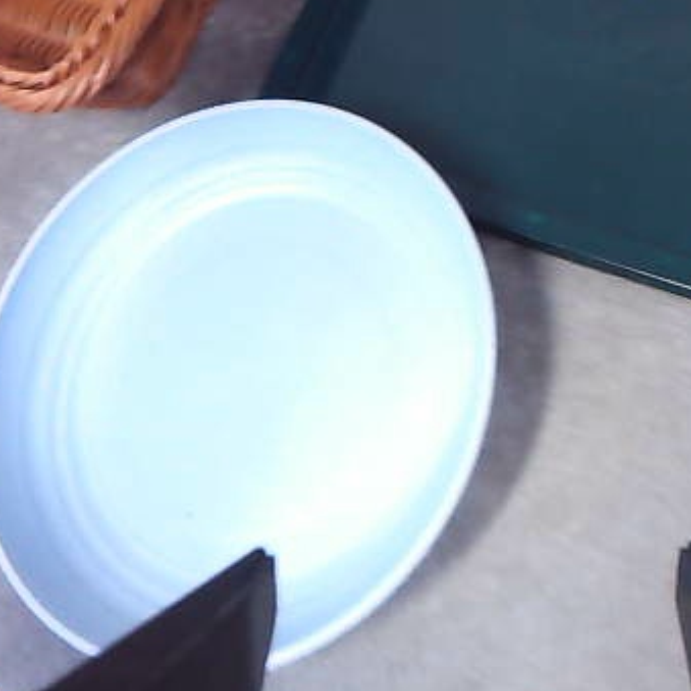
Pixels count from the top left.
1. What is the full left/right, up/down, forward/back move of the jaws toward the basket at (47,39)? (Unit: centimetres) Tell me briefly.
Approximately 18.5 cm left, 5.4 cm up and 31.8 cm forward.
2. Along the approach axis only, how far from the fingertips to the blue plate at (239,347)? (Unit: centimetres) Tell me briefly.
Looks like 21.3 cm.
3. From the wrist camera, does the blue plate show up left or right of the gripper? Tell me briefly.
Left.
